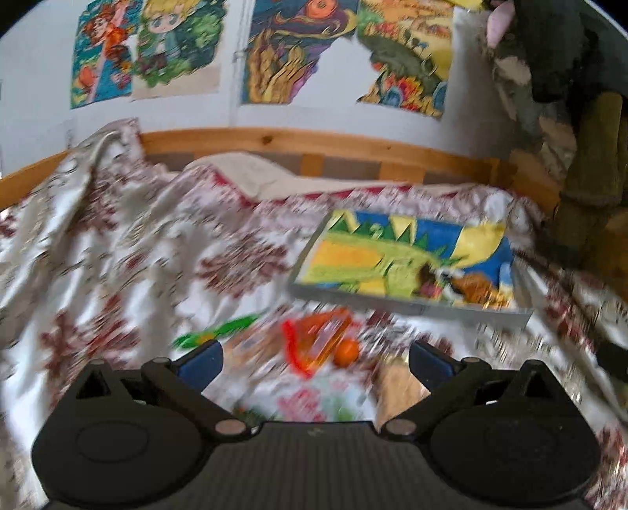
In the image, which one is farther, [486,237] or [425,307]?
[486,237]

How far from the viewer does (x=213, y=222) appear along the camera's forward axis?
54.2cm

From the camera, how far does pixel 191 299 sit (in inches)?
15.28

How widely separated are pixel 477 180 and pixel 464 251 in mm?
323

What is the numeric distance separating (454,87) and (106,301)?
898mm

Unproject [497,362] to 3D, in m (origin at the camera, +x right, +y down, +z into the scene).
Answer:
(0.229, 0.115, 0.307)

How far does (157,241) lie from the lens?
0.420m

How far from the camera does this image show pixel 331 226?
58.2cm

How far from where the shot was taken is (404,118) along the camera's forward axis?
659mm

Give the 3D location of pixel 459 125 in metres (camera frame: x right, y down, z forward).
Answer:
(0.393, -0.408, 0.663)

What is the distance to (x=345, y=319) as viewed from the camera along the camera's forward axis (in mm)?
332

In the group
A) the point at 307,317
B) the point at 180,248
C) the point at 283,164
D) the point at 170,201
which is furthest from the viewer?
the point at 283,164

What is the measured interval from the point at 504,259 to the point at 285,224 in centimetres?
43.1

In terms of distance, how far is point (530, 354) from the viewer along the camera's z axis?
0.329m

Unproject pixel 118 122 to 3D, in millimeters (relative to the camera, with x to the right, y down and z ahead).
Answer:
(-444, -336, 475)

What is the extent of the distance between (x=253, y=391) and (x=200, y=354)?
0.550 ft

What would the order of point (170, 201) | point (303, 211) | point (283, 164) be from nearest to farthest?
point (170, 201), point (303, 211), point (283, 164)

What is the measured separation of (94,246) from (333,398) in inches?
16.42

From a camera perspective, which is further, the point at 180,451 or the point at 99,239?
the point at 99,239

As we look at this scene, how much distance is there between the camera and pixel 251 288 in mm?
407

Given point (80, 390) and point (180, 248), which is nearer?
point (80, 390)

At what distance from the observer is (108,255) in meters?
0.387

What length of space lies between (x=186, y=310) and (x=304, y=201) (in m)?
0.338
